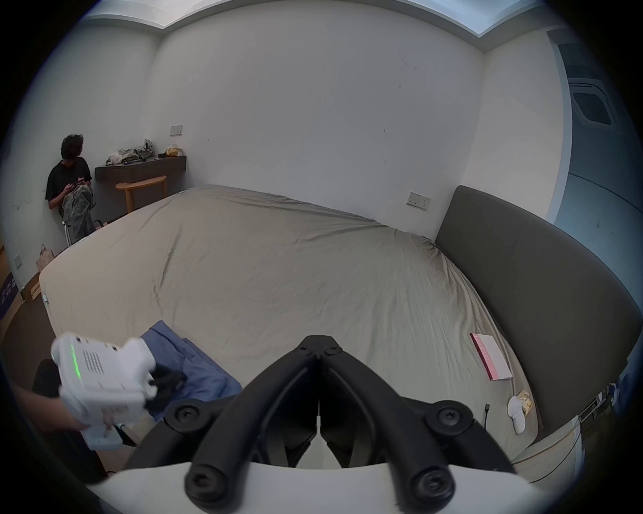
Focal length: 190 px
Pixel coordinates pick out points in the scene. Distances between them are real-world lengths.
range point (309, 125) to point (156, 295) - 131 cm
deeper object, point (347, 156) vs point (393, 339) - Point (347, 156)
point (156, 295) depth estimate - 39 cm
deeper of point (403, 313) and point (258, 230) - Point (258, 230)
distance camera to point (351, 209) - 138 cm
